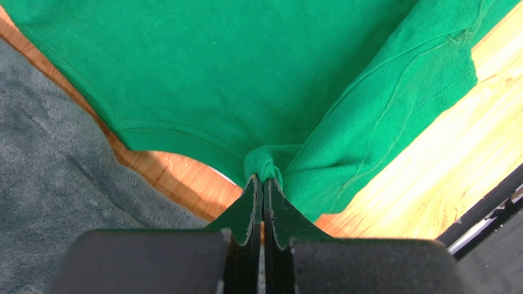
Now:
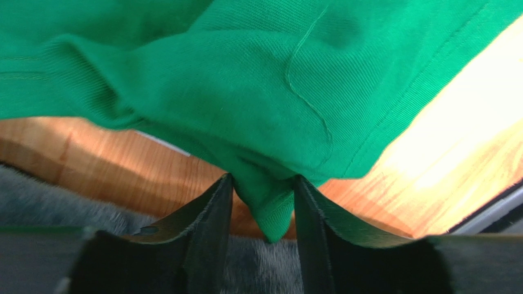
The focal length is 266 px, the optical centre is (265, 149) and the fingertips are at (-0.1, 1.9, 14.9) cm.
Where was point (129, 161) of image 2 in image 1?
[196, 186]
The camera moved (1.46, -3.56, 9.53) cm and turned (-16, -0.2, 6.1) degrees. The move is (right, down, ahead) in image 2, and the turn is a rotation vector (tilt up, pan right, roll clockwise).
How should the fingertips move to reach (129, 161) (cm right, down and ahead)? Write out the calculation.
In image 1: (196, 186)
Lens distortion: small
Corrected for the turn = (196, 186) rotated by (16, 0.2, -6.1) degrees = (198, 118)
Shift in x = 198 - 129 = 69 px
Pixels from centre = 198 - 265 = -67 px
Depth = (focal length * move right - pixels from centre * move ahead) / shift = (266 * 1.46 - (-67) * 9.53) / 69 = (388.36 - (-638.51)) / 69 = 1026.87 / 69 = 14.9 cm
Right of the camera = (x - centre x) * depth / focal length = (129 - 265) * 14.9 / 266 = -7.6 cm
Down from the camera = (y - centre y) * depth / focal length = (161 - 149) * 14.9 / 266 = 0.7 cm
From the fingertips = (right, down, depth) - fingertips = (-7.6, 0.7, 14.9) - (-0.1, 1.9, 14.9) = (-7.5, -1.2, 0.0) cm
Between the fingers? no
